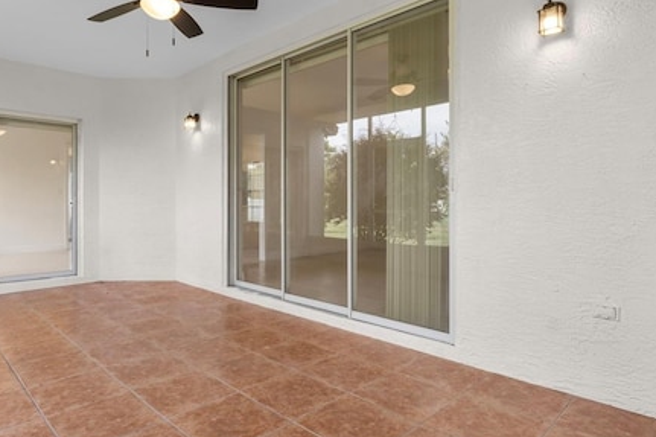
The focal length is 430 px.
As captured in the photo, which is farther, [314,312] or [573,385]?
[314,312]

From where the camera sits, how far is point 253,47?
473cm

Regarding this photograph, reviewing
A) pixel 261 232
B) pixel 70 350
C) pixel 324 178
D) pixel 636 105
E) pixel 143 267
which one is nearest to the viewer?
pixel 636 105

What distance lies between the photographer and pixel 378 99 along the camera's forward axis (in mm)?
3710

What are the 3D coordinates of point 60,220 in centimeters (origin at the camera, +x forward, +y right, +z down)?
(576, -380, 2)

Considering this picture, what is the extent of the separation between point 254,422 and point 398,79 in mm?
2736

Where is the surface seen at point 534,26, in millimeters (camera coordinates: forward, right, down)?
(2778, 1295, -1221)

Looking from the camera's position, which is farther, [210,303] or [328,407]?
[210,303]

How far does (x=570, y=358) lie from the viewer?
9.17ft

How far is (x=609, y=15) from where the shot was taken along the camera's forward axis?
8.31ft

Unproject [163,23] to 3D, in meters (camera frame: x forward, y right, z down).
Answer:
(4.10, -1.68, -1.98)

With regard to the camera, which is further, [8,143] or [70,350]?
[8,143]

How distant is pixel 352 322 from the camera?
3.91 metres

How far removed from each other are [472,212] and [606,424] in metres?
1.37

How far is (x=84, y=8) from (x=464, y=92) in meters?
3.45

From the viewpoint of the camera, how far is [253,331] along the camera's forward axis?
12.7 feet

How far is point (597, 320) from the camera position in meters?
2.68

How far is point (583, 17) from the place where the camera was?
8.57ft

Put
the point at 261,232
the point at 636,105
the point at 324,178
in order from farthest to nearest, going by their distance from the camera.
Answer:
the point at 261,232 → the point at 324,178 → the point at 636,105

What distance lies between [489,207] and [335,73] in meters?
1.96

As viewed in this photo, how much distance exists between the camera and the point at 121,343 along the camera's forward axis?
345 cm

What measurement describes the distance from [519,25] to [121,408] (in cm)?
338

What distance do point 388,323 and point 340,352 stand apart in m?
0.55
